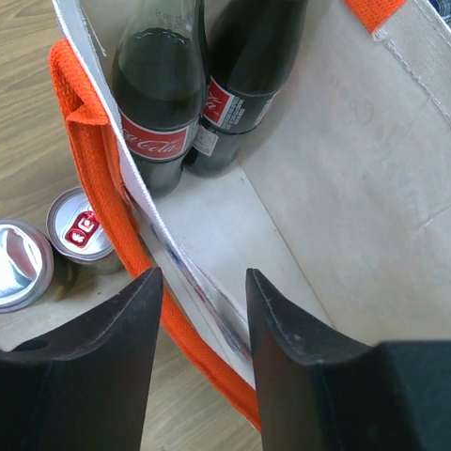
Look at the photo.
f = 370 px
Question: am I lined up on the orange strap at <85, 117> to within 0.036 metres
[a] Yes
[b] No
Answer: b

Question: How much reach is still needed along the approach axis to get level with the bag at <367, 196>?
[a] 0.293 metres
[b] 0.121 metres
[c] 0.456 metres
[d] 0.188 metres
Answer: b

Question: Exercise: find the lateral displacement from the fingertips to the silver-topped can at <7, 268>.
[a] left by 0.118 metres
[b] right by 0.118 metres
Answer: a

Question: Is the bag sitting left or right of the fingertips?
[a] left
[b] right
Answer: b

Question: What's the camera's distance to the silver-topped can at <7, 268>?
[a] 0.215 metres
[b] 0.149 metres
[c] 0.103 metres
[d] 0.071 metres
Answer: a

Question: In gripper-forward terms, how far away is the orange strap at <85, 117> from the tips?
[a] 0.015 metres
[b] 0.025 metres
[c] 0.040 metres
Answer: c

